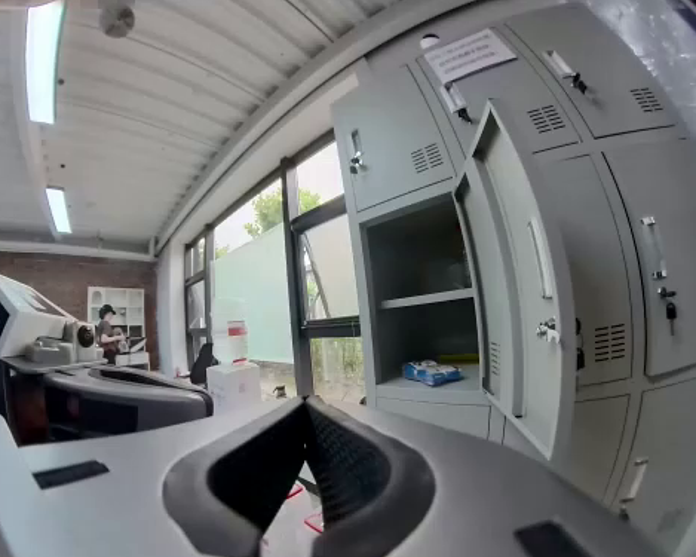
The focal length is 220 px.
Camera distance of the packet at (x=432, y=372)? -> Approx. 49 cm.
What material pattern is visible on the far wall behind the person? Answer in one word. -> Brick
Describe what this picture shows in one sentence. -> A wide-angle view of a room with grey metal lockers, one of them open with a blue and white packet inside, beside large windows, with a person in the background.
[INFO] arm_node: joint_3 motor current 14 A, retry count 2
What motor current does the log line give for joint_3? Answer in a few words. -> 14 A
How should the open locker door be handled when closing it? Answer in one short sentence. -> Swing it shut gently by its handle, keeping clear of the key in the lock.
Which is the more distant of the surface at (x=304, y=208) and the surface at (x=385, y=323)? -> The surface at (x=304, y=208).
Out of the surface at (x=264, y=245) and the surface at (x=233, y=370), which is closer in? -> The surface at (x=233, y=370).
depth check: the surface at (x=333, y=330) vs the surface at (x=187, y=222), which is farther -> The surface at (x=187, y=222).
